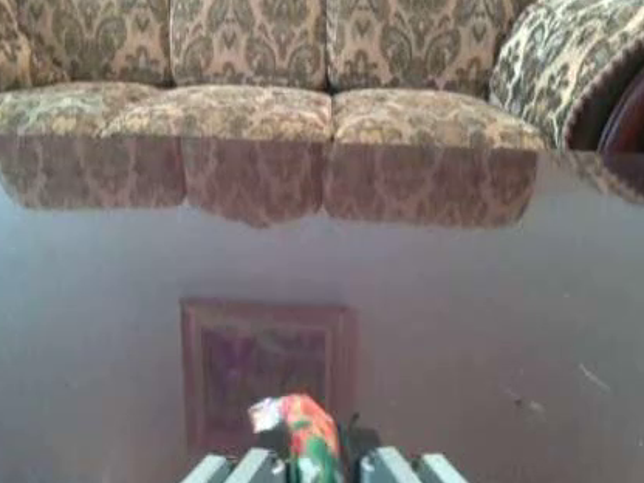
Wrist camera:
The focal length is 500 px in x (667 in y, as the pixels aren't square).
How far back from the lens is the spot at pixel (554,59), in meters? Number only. 1.316
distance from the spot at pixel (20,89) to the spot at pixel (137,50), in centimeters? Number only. 38.7
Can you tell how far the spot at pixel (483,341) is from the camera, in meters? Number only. 0.373
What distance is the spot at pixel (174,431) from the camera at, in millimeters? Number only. 277
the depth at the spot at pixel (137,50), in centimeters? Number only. 169.4
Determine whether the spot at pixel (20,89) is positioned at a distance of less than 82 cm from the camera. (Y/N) N
